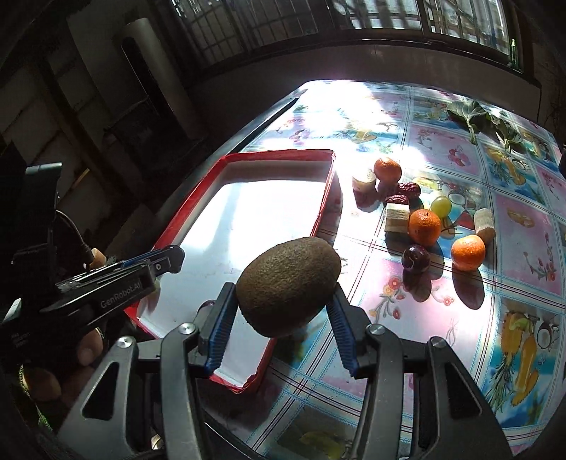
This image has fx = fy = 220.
### what depth is the kiwi seen at (288, 285) at
Reply in plain English.
The estimated depth of the kiwi seen at (288, 285) from the camera is 99 millimetres.

### what depth is the surface at (381, 228) at
Reply in plain English.
The estimated depth of the surface at (381, 228) from the camera is 212 millimetres.

### what depth is the surface at (138, 252) at
Reply in plain English.
The estimated depth of the surface at (138, 252) from the camera is 309 millimetres.

### what depth is the surface at (336, 94) at
Reply in plain English.
The estimated depth of the surface at (336, 94) from the camera is 467 millimetres.

